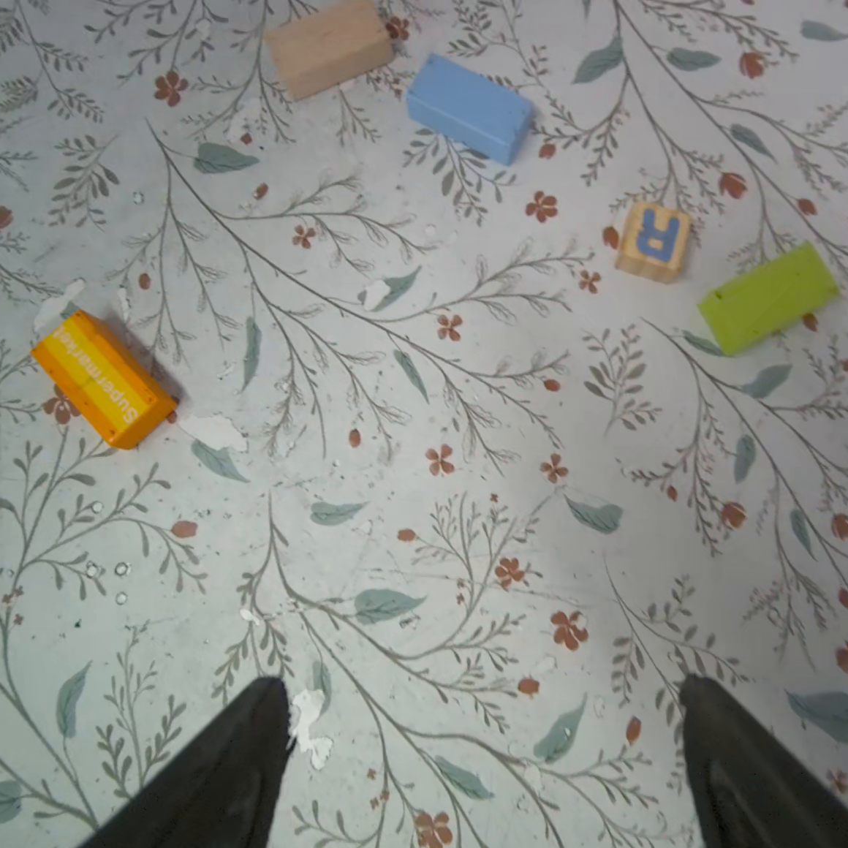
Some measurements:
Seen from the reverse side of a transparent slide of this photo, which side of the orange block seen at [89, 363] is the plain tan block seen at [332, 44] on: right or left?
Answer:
Left.
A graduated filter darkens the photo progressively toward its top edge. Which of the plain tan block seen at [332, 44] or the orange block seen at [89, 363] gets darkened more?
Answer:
The plain tan block.
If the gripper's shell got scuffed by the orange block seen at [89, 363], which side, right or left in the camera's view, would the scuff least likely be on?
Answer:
Right.
